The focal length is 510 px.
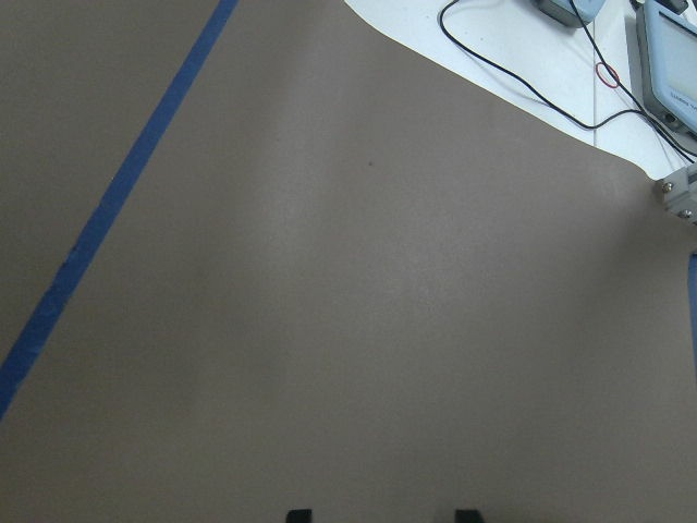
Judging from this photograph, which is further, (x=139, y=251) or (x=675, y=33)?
(x=675, y=33)

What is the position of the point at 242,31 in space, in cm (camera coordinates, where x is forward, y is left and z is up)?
(31.9, 6.7, 14.7)

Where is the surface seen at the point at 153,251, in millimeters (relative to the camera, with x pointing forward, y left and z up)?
(244, 94, 6)

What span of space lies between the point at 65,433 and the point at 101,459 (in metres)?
0.02

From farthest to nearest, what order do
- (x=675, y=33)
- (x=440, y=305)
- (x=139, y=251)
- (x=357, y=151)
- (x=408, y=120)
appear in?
(x=675, y=33)
(x=408, y=120)
(x=357, y=151)
(x=440, y=305)
(x=139, y=251)

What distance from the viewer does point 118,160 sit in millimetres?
255

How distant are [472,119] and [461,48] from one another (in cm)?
25.0

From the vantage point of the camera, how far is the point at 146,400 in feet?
0.71

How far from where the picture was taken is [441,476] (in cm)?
25.7

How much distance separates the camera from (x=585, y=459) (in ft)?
0.97

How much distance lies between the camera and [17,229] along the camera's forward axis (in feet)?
0.74

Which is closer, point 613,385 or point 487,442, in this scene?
point 487,442

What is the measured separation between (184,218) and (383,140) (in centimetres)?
14.1

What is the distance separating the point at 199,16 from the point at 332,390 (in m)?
0.24

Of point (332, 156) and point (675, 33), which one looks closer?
point (332, 156)

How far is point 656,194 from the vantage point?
419mm

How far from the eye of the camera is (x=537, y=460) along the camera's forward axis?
0.28 metres

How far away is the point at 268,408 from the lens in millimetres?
237

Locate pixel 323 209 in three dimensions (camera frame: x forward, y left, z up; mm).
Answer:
(291, 14, 31)

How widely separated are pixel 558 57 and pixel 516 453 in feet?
1.81

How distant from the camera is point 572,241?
36.3 cm

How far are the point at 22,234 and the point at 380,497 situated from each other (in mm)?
203

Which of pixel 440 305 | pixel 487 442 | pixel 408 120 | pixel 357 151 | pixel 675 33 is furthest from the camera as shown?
pixel 675 33
